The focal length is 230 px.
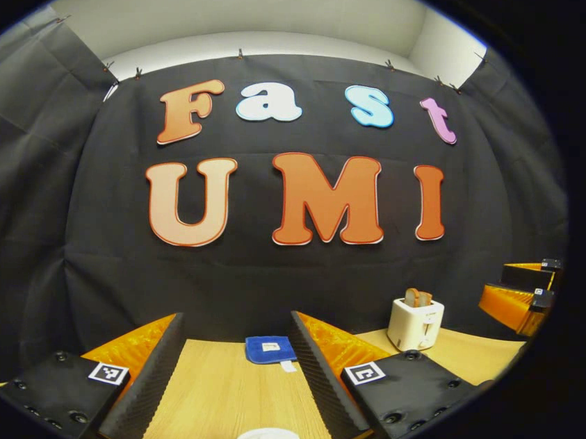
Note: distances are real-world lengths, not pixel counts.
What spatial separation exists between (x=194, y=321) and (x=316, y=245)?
1.570 feet

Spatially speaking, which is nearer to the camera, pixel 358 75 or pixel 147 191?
pixel 147 191

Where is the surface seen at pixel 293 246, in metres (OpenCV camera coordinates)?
(0.002, 0.092, 0.657)

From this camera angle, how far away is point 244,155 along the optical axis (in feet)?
2.17

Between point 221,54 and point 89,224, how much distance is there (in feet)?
3.40

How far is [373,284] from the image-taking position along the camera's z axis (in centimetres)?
66.3

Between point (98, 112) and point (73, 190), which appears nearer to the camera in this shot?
point (73, 190)

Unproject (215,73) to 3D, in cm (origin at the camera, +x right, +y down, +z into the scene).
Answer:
(-26.6, -68.9, 69.4)

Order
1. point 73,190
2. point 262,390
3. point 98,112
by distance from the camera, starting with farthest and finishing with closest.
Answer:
1. point 98,112
2. point 73,190
3. point 262,390

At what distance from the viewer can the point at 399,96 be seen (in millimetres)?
742

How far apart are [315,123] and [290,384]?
2.907 feet

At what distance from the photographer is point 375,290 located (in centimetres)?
66.3

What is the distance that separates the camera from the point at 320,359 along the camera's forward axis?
0.09 m

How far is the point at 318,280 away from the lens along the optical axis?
0.65 m

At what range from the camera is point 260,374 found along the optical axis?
1.452ft

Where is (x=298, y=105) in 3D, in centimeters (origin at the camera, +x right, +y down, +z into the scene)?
(4.6, -46.4, 71.6)

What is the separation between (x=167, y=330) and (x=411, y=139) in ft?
2.99

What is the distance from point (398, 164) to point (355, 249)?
0.36 m

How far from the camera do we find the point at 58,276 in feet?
1.29

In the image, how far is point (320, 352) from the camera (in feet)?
0.31

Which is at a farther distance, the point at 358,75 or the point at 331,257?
the point at 358,75

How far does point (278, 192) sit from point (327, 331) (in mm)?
579

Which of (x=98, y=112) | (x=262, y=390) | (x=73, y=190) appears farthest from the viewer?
(x=98, y=112)
